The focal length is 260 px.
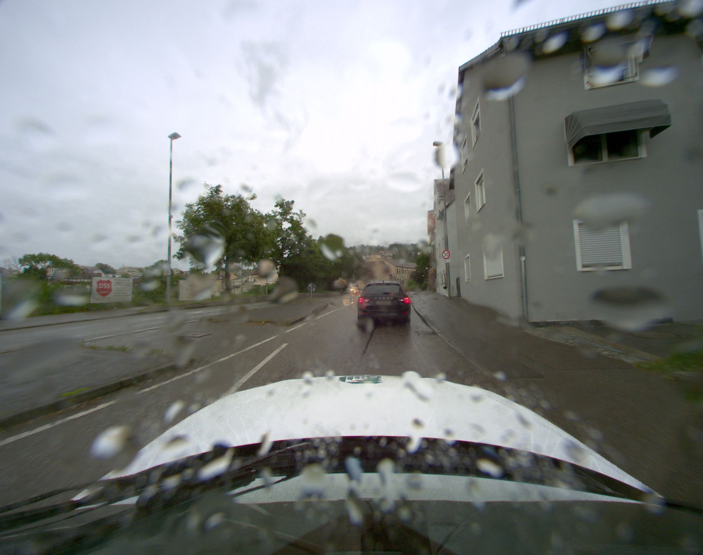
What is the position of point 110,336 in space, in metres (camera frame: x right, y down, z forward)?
(-6.37, 1.56, 6.83)

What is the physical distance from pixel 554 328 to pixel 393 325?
13.3ft

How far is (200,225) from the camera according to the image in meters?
16.4

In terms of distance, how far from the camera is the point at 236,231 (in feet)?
58.6

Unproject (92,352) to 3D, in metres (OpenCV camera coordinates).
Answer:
(-4.91, 1.42, 4.90)

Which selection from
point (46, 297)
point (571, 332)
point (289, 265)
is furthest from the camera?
point (289, 265)

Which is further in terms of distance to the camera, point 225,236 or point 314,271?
point 314,271

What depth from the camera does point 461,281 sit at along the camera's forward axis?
15648 mm

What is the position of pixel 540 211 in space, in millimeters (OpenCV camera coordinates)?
(4948, -1706, 7050)

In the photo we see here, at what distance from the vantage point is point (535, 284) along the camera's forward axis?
7004 mm

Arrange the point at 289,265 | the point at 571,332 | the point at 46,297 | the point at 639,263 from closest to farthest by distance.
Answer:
1. the point at 571,332
2. the point at 639,263
3. the point at 46,297
4. the point at 289,265

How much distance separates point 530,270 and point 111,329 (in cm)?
1242

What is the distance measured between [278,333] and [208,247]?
13437mm

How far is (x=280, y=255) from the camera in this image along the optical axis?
28.8 metres

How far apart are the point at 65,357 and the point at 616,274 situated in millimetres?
11920

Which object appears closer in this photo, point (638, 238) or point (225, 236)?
point (638, 238)

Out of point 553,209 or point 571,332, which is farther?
point 553,209

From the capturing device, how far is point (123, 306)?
55.3 feet

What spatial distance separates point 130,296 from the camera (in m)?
17.4

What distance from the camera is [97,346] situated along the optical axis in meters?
5.50

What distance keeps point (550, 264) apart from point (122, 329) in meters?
12.5

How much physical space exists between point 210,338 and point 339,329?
334 centimetres

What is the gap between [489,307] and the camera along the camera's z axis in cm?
978
